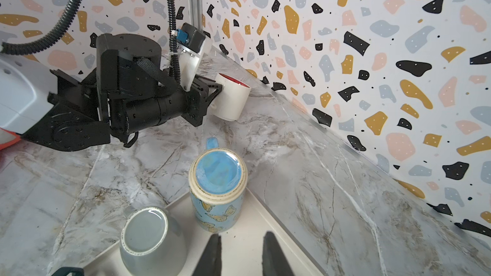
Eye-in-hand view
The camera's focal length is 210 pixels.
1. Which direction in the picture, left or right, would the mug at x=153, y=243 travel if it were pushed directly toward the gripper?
right
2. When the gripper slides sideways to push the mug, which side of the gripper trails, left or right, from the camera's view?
right
